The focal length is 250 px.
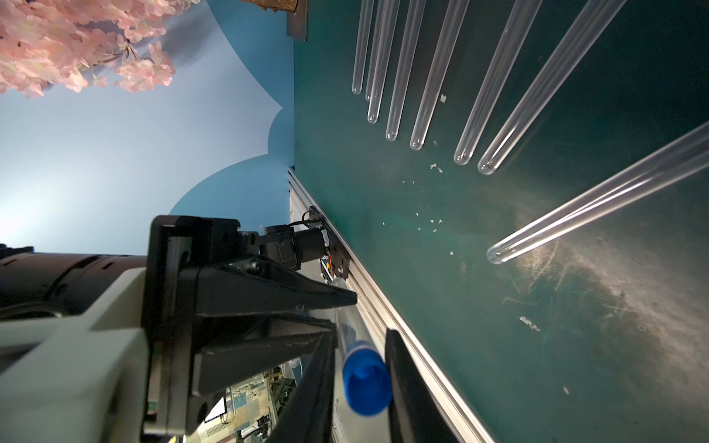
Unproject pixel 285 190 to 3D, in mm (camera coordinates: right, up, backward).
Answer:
(-217, 48, -775)

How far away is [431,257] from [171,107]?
62.7cm

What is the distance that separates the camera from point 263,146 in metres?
0.681

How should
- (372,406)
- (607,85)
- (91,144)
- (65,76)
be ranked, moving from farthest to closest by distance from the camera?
1. (91,144)
2. (65,76)
3. (607,85)
4. (372,406)

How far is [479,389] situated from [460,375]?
0.022 metres

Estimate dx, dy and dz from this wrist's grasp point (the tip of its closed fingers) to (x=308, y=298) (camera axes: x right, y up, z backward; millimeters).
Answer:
(-25, 6, -34)

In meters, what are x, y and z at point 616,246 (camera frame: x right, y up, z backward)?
(0.151, -0.022, -0.143)

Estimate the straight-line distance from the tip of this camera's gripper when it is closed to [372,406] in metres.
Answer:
0.028

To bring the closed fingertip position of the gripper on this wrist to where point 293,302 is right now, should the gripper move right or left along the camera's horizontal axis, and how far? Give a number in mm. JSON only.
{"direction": "left", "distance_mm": 32}

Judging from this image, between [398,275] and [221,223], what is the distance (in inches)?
9.50

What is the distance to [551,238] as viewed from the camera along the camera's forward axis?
17.0cm

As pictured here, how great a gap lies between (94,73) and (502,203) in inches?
26.00

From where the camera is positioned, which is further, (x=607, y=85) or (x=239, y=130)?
(x=239, y=130)

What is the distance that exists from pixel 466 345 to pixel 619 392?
0.109 m

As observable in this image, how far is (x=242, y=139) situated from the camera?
2.137 ft

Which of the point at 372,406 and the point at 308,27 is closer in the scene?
the point at 372,406

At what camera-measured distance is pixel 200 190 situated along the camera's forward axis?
667 millimetres

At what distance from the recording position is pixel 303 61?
0.542 meters

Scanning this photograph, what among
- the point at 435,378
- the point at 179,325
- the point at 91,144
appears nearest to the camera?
the point at 179,325

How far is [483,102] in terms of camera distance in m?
0.200

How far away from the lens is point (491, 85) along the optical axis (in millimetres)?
192

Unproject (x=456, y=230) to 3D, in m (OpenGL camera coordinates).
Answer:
(0.098, -0.021, -0.239)

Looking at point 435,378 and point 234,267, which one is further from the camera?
point 435,378

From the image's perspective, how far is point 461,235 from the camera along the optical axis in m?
0.234

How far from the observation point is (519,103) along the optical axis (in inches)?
6.97

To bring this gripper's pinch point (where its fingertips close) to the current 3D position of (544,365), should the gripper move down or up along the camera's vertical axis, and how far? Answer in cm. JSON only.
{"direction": "down", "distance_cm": 6.0}

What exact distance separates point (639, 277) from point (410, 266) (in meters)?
0.194
